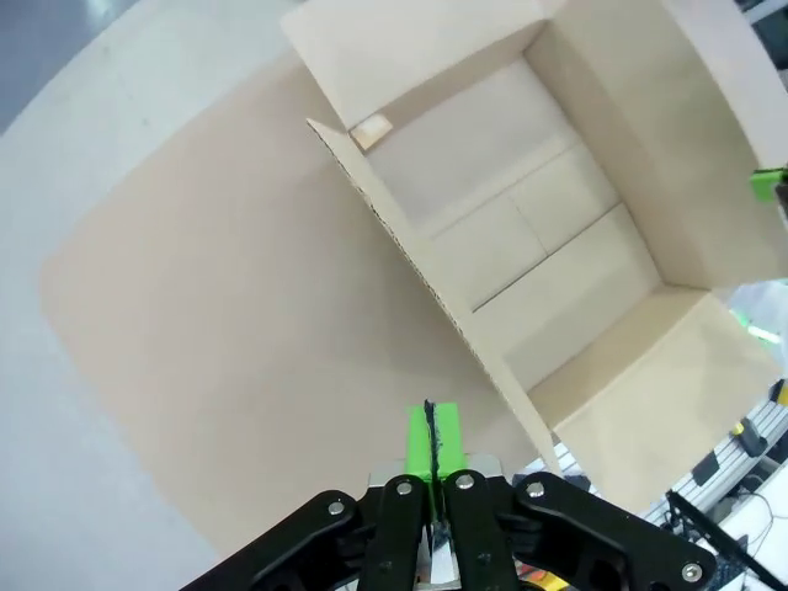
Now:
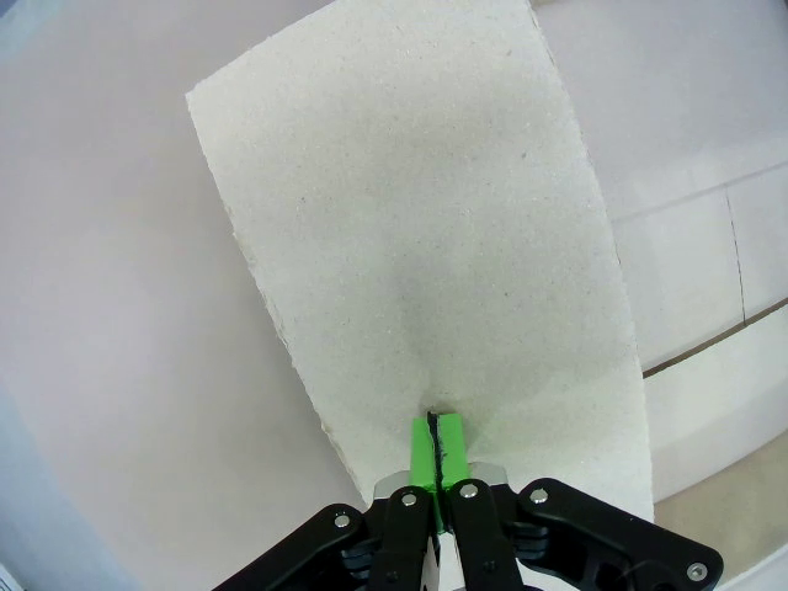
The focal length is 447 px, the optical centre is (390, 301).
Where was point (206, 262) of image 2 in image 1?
[256, 310]
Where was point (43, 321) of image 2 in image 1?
[153, 378]
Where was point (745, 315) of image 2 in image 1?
[547, 252]
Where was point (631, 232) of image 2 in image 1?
[453, 233]
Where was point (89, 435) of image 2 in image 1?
[193, 446]
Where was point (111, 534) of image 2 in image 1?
[212, 530]
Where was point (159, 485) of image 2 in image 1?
[246, 463]
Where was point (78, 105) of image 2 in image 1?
[159, 245]
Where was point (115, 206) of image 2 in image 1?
[197, 295]
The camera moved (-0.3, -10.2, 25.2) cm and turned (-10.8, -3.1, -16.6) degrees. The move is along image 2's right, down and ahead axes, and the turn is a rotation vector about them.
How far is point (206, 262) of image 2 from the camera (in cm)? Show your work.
Same point in image 1: (256, 310)
Lens distortion: too large to triangulate
Depth by eye ≈ 24.9 cm
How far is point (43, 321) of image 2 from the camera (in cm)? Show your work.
Same point in image 1: (153, 378)
Lens distortion: too large to triangulate
Depth by eye ≈ 27.6 cm
